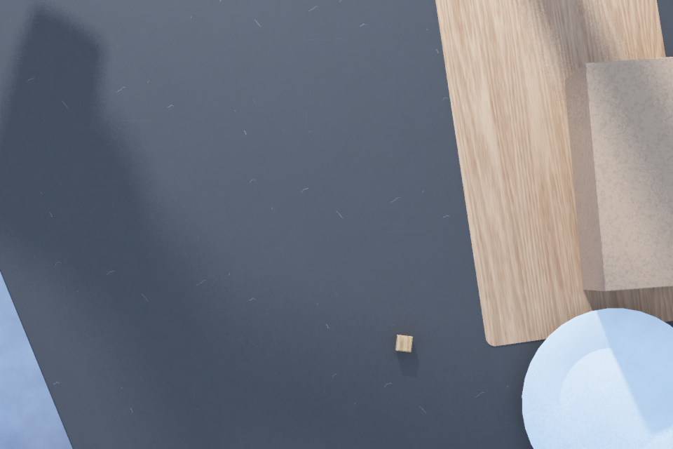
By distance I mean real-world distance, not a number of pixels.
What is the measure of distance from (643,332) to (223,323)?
1.617 ft

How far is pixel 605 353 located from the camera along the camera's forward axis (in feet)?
3.552

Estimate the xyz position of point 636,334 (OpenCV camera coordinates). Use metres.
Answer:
(0.351, 0.129, 1.077)

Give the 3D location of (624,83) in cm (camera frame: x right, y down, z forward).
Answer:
(31.6, -15.5, 100.9)

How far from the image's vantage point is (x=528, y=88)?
1102 millimetres

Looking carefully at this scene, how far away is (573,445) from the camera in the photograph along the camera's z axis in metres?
1.075

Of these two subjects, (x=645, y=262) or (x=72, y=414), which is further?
(x=72, y=414)

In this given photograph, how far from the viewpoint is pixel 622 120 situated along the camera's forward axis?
1.007m

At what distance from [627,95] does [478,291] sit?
281mm

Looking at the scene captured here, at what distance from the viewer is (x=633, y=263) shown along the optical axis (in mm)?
1000

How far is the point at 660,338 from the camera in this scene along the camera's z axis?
1075 millimetres

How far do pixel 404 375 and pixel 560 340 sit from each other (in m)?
0.187

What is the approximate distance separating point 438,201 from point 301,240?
170 millimetres

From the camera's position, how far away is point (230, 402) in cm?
108.4

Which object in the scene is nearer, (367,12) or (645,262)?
(645,262)

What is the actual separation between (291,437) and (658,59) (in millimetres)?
598

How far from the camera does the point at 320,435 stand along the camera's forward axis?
1.083m

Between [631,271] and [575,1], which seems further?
[575,1]

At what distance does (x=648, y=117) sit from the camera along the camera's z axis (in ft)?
3.305

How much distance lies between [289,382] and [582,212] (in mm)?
396

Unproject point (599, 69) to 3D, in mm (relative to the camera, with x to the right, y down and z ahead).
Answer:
(289, -171, 1010)
